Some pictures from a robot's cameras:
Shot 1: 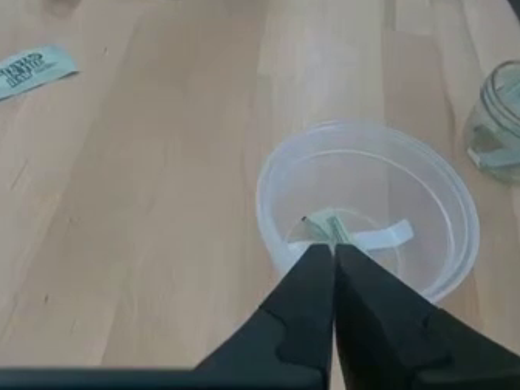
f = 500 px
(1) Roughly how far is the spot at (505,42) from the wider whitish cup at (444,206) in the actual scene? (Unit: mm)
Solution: 243
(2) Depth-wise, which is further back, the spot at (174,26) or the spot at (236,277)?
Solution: spot at (174,26)
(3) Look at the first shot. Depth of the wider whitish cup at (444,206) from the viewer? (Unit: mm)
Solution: 253
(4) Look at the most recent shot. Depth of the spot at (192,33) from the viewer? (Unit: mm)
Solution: 381
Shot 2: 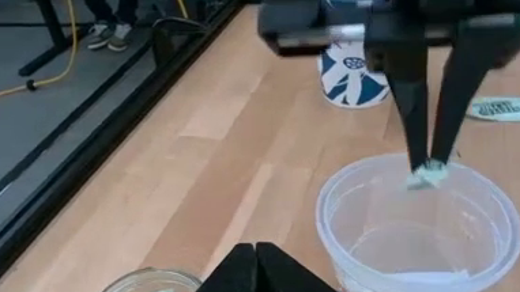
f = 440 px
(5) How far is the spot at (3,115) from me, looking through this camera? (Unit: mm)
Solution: 2404
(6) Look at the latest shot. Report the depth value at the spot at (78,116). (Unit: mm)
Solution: 2298
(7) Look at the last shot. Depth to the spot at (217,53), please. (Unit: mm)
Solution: 573
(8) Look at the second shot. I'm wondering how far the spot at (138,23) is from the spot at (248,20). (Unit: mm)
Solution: 2659
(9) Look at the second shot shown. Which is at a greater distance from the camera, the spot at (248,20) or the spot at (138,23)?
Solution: spot at (138,23)
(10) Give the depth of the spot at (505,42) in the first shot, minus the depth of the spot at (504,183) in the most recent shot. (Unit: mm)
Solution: 82
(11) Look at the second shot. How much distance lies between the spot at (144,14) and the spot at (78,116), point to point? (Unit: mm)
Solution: 1084
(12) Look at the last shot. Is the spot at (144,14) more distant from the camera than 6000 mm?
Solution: no
